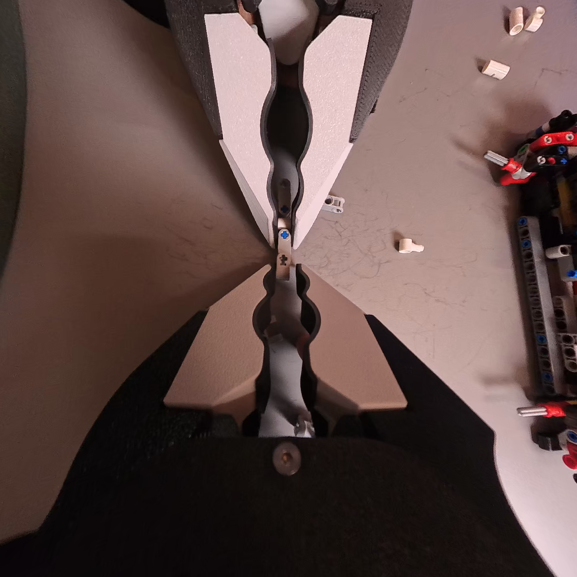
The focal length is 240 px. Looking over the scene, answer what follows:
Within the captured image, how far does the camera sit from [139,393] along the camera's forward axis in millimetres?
65

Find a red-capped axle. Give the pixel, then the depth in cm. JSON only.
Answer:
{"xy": [540, 410], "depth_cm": 14.2}

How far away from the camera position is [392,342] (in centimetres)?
8.2

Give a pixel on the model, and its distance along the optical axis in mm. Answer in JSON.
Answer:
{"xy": [543, 296], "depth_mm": 159}

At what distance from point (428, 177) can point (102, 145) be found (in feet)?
0.733

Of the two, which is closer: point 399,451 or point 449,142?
point 399,451

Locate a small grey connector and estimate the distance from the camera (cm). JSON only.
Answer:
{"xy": [334, 204], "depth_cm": 16.3}

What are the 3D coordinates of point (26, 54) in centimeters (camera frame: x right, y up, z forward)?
(-17.4, 15.6, 16.1)

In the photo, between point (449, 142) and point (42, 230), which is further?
point (449, 142)

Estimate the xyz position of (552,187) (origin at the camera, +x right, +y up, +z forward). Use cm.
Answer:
(17.6, 6.7, 16.1)

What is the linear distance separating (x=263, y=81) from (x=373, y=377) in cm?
12.3

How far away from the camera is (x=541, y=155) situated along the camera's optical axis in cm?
15.3

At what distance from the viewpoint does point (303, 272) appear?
12.2 centimetres

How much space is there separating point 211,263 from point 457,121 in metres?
0.210

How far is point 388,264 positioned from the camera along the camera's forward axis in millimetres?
165

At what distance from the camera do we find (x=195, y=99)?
0.550 ft

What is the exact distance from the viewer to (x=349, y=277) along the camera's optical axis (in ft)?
0.530

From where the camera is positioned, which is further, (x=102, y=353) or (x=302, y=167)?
(x=102, y=353)

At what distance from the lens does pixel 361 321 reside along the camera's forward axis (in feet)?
0.300

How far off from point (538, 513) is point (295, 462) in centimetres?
21.4
